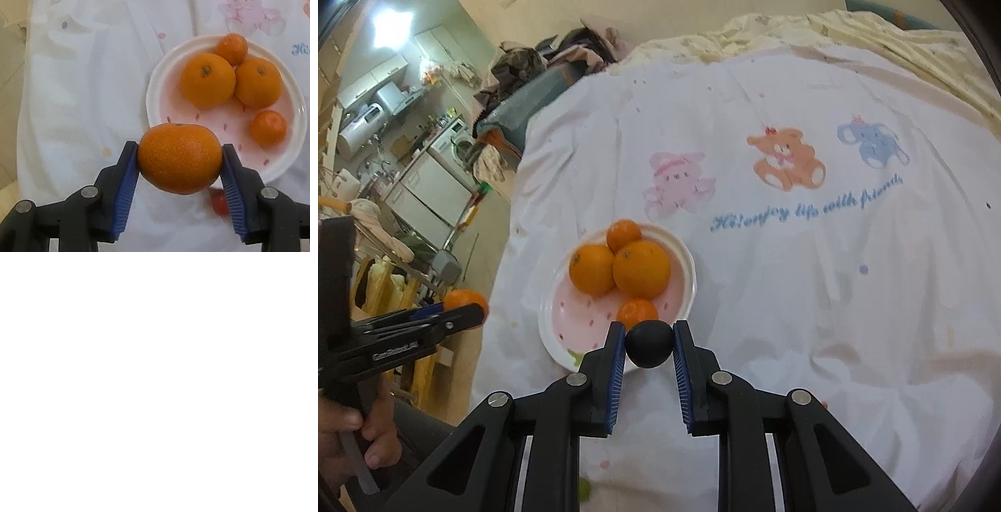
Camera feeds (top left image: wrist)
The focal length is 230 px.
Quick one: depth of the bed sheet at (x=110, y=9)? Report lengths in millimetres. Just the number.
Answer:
292
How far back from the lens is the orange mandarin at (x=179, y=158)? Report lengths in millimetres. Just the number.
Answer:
102
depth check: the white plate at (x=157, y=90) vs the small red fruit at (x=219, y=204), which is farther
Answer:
white plate
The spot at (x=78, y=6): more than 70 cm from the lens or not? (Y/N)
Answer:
N.
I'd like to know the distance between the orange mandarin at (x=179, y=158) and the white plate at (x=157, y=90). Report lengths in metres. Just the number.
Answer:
0.168
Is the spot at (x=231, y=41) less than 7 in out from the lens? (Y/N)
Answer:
N.
